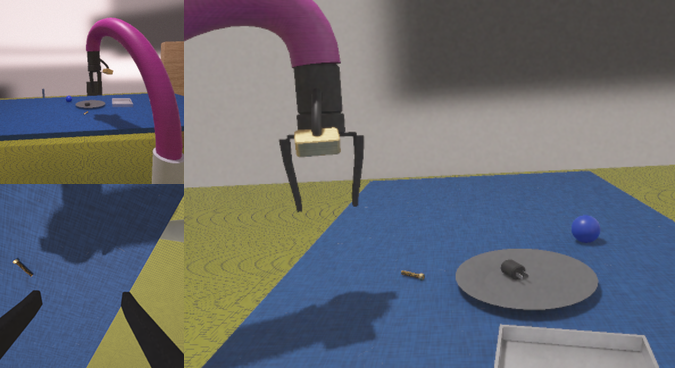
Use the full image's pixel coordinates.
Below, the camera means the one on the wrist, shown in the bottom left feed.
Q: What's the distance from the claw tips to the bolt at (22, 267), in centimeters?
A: 19.8
